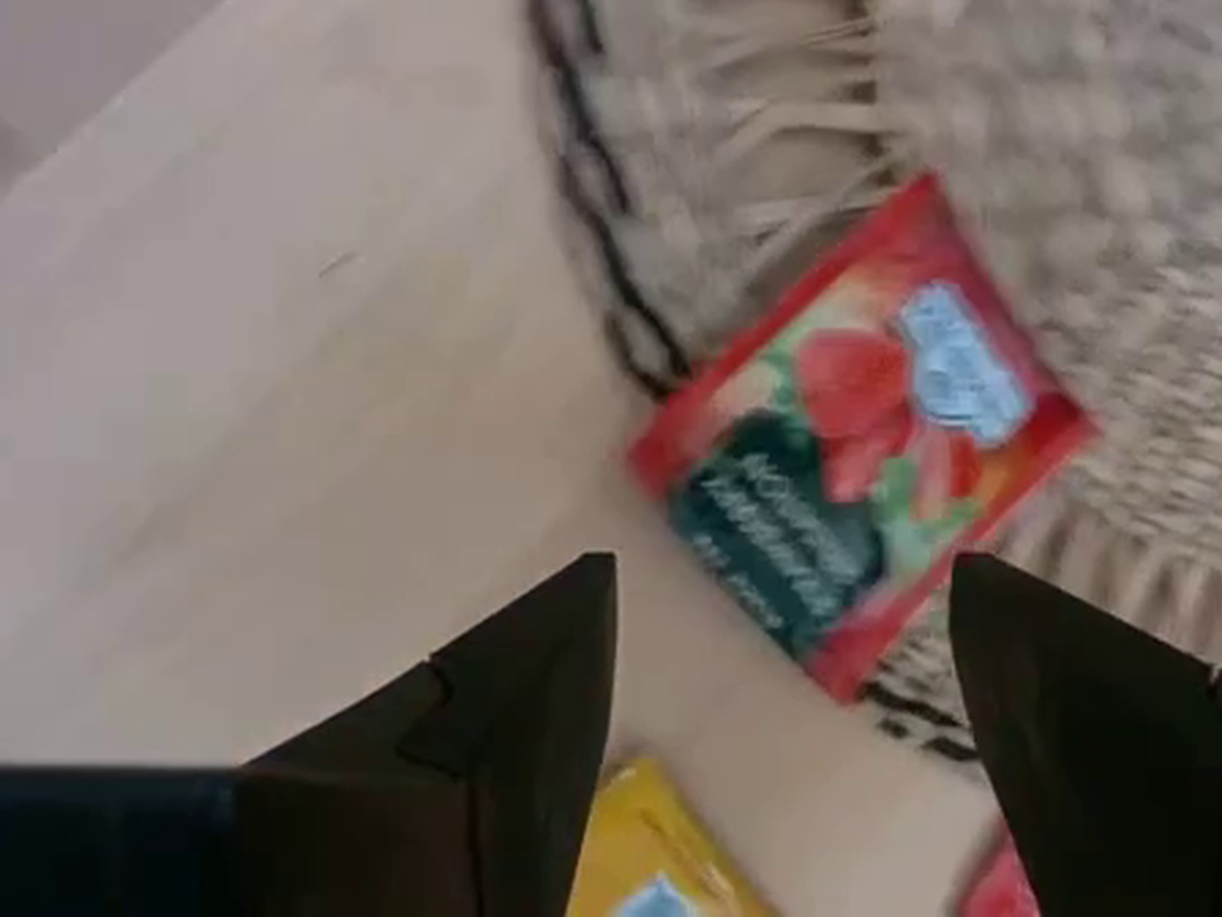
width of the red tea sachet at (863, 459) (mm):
72
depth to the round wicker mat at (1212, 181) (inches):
7.2
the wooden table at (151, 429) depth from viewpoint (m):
0.129
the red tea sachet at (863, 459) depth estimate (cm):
15.6
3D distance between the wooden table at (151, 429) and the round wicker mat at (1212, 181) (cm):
20.4
